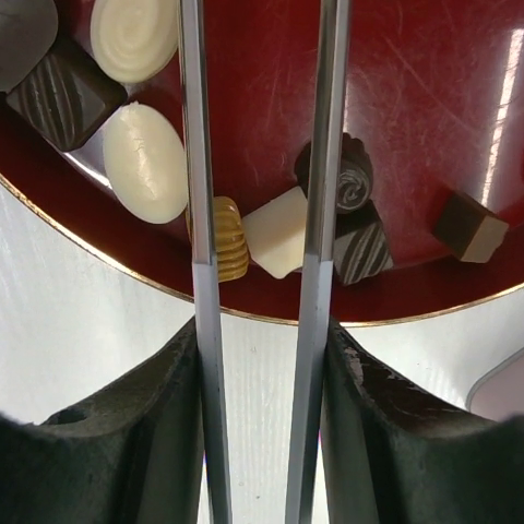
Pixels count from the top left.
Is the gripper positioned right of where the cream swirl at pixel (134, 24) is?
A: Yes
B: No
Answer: A
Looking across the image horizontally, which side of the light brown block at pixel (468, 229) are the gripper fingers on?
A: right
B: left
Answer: B
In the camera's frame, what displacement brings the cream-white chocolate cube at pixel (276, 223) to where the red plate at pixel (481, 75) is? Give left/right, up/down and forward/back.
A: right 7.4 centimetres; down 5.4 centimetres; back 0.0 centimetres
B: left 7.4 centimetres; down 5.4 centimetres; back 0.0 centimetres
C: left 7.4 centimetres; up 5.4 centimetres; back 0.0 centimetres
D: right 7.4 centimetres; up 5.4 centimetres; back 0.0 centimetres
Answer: D
